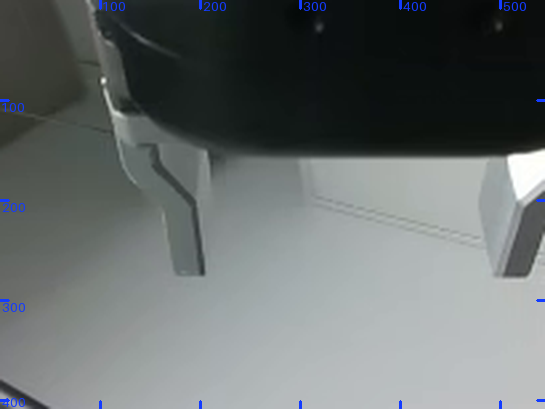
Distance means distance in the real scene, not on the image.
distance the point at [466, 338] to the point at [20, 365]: 91 cm
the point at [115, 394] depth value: 158 cm
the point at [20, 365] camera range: 170 cm
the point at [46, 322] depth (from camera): 180 cm
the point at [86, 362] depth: 166 cm
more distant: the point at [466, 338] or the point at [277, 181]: the point at [277, 181]
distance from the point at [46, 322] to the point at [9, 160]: 88 cm
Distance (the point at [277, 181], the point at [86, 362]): 71 cm
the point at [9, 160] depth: 252 cm
